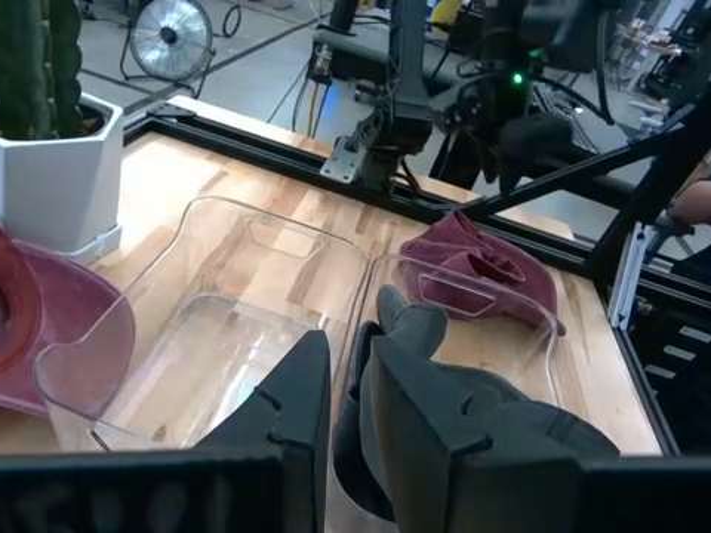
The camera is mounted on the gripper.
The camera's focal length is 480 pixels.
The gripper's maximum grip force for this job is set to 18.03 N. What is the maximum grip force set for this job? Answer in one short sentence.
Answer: The maximum grip force is set to 18.03 N.
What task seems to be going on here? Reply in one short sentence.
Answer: A robot seems to be sorting hats or similar soft fabric items into clear bins.
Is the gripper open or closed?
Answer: Partly open, around grey fabric
Would you say pixel (600, 511) is behind pixel (692, 156), depth-wise, from the camera's view?
Answer: no
depth check: pixel (341, 25) beyond the fan near (168, 30)?
Answer: no
how far is the fan near (168, 30) from pixel (692, 156) in real life
(in cm) Tell me briefly.
Answer: Somewhere around 293.6 cm.
ok so pixel (97, 79) and pixel (61, 307), which one is further away from the camera in this shot
Tell me briefly.
Answer: Pixel (97, 79) sits farther back.
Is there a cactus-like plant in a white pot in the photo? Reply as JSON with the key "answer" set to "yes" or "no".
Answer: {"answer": "yes"}
